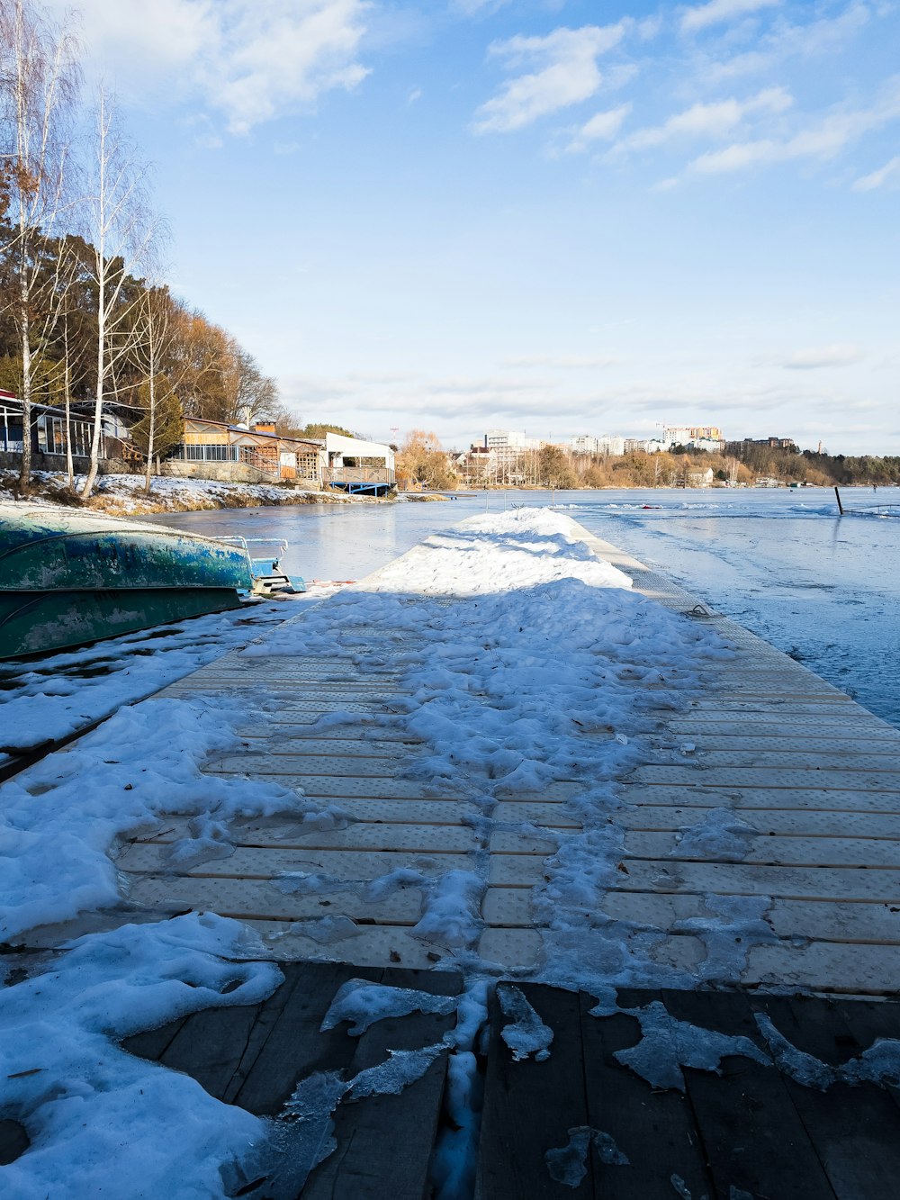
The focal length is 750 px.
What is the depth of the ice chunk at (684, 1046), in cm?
158.1
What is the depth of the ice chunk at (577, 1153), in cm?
132.9
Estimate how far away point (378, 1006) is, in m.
1.756
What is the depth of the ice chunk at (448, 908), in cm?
218.0
